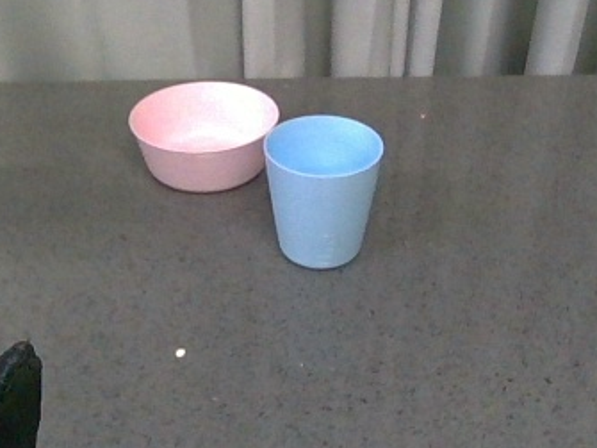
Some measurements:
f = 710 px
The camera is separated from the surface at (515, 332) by 0.44 metres.
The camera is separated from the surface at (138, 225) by 0.53 metres.
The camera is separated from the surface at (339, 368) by 0.41 metres.
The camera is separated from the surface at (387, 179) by 0.58 metres.
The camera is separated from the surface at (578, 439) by 0.38 metres.
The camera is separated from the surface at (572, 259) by 0.50 metres.
